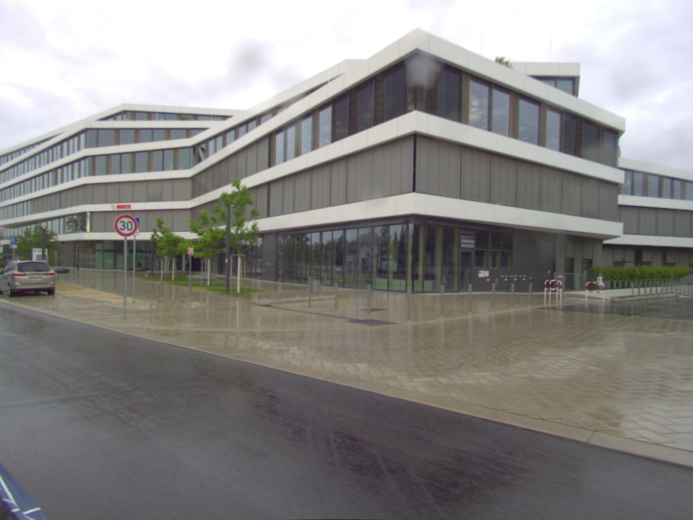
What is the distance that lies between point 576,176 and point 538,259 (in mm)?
10430

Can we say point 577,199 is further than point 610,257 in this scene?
No

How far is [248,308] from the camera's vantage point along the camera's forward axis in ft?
56.5

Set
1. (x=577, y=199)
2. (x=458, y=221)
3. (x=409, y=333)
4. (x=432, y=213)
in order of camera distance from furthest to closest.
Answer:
(x=577, y=199)
(x=458, y=221)
(x=432, y=213)
(x=409, y=333)

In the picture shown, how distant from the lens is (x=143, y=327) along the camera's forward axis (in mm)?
11118

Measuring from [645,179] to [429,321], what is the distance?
2069 inches

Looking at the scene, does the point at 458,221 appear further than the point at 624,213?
No

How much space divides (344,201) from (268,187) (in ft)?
41.2

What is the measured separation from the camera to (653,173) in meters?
51.6

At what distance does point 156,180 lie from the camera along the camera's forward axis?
6139cm

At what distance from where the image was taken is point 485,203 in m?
26.3

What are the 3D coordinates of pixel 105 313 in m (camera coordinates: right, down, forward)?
(-7.71, 1.69, 13.72)

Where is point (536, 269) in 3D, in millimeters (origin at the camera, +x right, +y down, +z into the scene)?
(13993, 696, 32097)

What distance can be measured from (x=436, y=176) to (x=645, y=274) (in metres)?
26.3

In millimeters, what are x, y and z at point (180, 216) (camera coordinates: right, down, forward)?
(-23331, -5950, 60442)

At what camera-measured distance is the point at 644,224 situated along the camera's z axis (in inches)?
1950

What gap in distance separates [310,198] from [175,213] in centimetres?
3539

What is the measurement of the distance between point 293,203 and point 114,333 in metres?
26.0

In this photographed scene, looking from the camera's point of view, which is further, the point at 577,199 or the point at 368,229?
the point at 577,199

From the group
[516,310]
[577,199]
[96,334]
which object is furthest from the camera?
[577,199]

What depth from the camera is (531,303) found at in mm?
18500

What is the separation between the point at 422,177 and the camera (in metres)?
23.4

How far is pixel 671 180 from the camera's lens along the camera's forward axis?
54.1 meters
